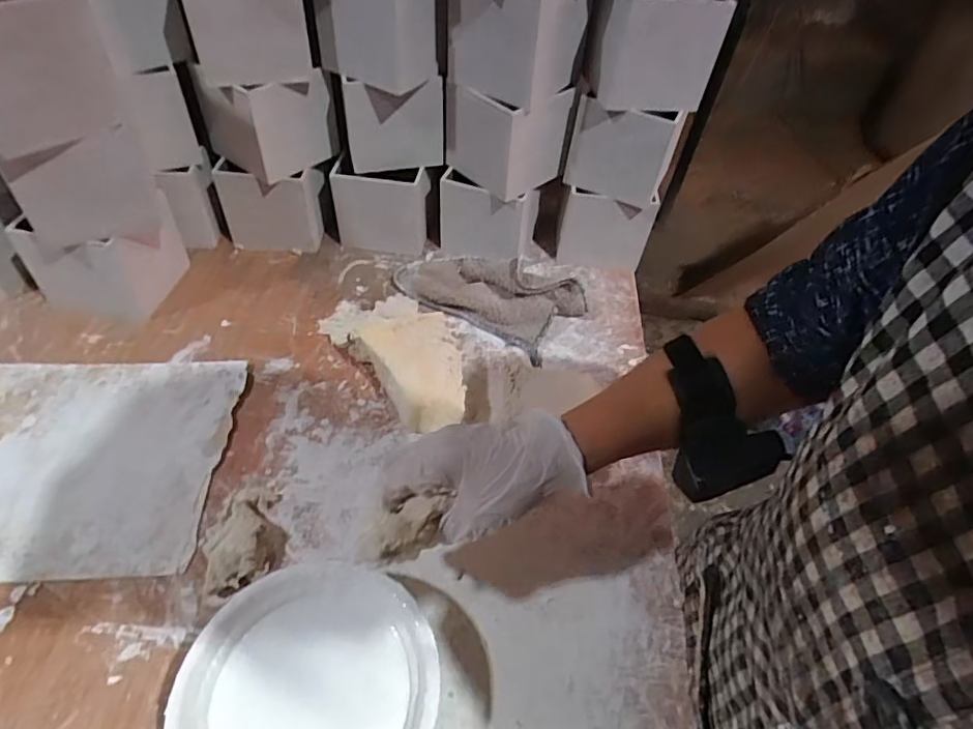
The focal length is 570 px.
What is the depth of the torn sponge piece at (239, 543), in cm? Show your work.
Edge pixels: (240, 490), (240, 589)
Actual size ≈ 8.6 cm
Size in pixels = 589 − 490 = 99 px
Depth = focal length × actual size ÷ size in pixels = 570 × 8.6 ÷ 99 = 49.5 cm
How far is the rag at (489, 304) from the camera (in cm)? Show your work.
Edge pixels: (393, 277), (543, 360)
Actual size ≈ 20.8 cm
Size in pixels = √((543 − 393)² + (360 − 277)²) = 171 px
Depth = focal length × actual size ÷ size in pixels = 570 × 20.8 ÷ 171 = 69.3 cm
